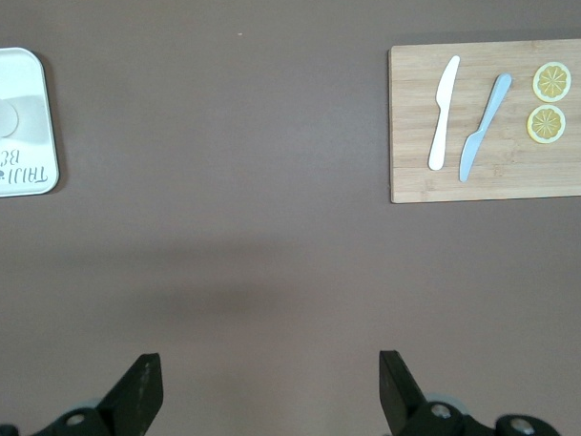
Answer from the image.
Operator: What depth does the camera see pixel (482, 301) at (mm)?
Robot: 604mm
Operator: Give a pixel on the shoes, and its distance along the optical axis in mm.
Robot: I'd need a view that shows the shoes, and this one doesn't.
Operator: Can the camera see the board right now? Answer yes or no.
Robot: yes
